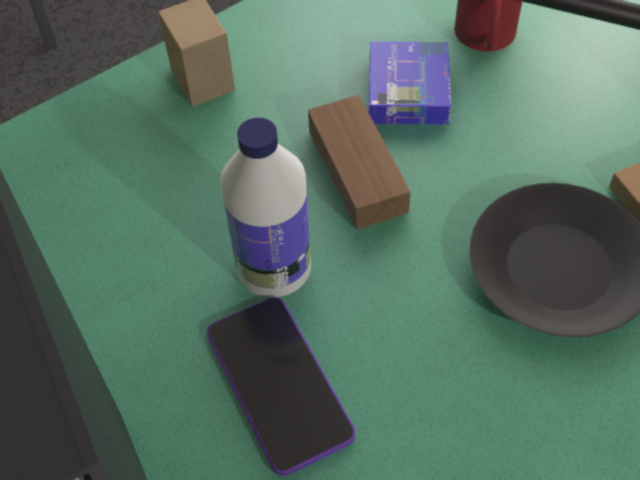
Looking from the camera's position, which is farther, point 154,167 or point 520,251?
point 154,167

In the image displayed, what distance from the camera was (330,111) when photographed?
0.909m

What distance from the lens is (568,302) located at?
0.814m

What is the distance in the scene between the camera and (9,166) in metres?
0.924

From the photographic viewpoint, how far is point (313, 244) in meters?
0.861

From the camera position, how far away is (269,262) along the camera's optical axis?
0.784m

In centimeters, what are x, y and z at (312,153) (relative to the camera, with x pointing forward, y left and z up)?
(92.3, 0.7, 8.5)

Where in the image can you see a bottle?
[267,212]

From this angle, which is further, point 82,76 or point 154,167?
point 82,76

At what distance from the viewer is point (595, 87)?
96.1 centimetres

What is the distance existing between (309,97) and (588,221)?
1.005ft

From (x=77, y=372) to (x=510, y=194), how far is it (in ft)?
1.739

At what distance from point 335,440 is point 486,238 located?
232 millimetres

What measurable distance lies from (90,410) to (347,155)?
0.512 m

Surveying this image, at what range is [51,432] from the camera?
1.122 ft

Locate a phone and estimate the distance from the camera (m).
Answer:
(280, 386), 0.772 m

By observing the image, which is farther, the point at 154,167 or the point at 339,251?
the point at 154,167

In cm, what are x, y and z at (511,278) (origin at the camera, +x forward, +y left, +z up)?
(83.0, -16.9, -3.4)

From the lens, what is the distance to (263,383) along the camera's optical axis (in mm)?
774
